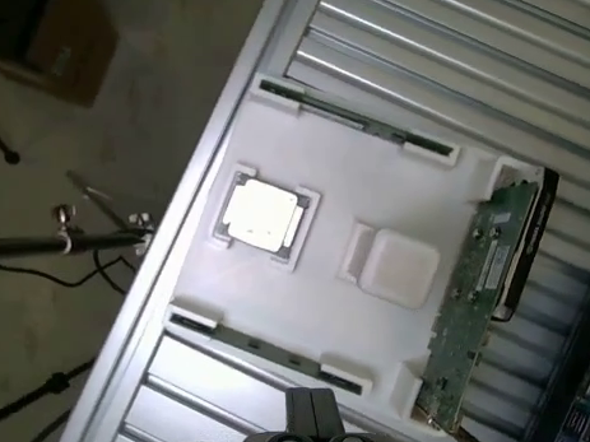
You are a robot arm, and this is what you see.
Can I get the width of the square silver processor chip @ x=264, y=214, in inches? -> 2.1
